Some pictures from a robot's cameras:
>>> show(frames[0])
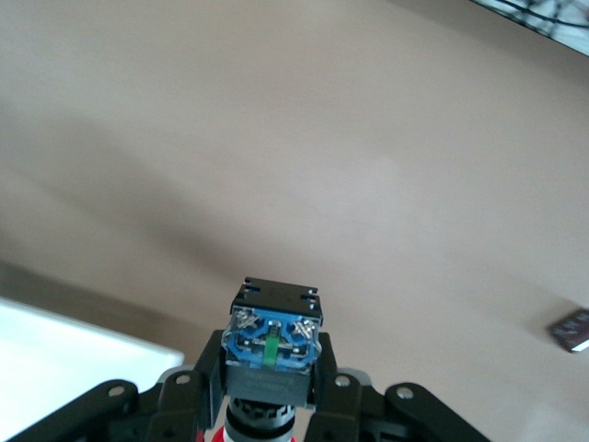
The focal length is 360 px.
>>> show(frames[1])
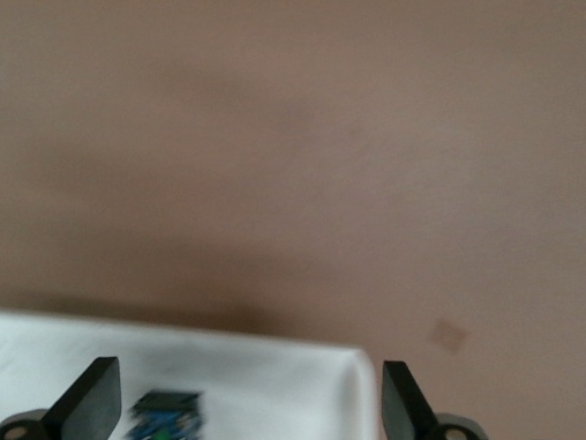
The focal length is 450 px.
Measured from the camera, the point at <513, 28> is 39 cm away.
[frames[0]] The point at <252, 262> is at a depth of 42 cm.
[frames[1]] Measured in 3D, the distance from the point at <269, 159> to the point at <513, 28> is 24 cm.
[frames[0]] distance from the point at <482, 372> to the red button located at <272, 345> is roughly 38 cm
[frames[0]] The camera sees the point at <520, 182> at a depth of 41 cm.
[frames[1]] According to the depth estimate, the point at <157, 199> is 40 cm from the camera.
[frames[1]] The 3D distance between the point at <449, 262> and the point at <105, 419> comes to 33 cm.
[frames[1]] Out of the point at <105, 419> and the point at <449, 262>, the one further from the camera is the point at <449, 262>.
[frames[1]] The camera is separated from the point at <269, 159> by 40 cm.
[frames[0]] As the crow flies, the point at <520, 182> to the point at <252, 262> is 32 cm.
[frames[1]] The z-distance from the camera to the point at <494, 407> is 40 cm.
